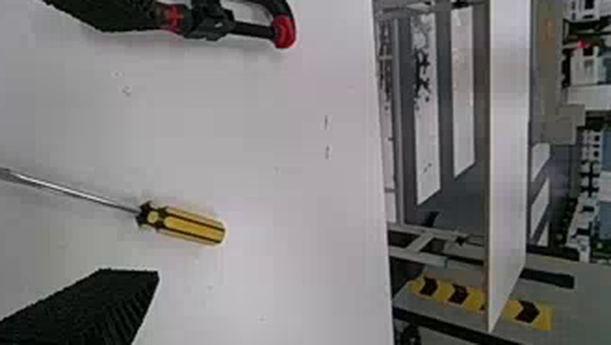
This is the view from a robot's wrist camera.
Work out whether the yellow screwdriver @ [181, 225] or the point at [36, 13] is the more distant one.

the yellow screwdriver @ [181, 225]

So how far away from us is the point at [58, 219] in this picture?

27 centimetres

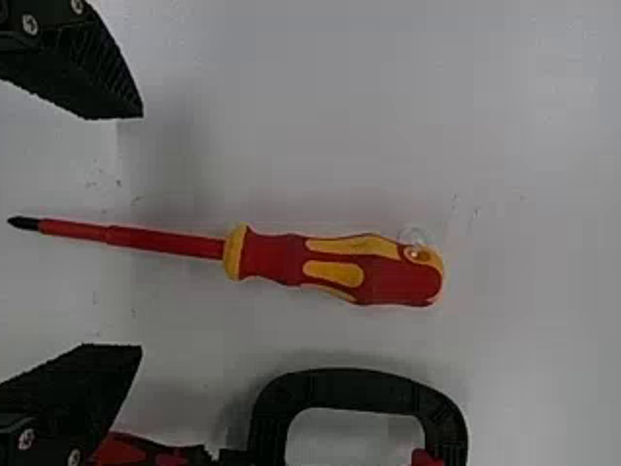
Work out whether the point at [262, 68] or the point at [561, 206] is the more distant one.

the point at [561, 206]

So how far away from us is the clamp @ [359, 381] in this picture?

21 centimetres

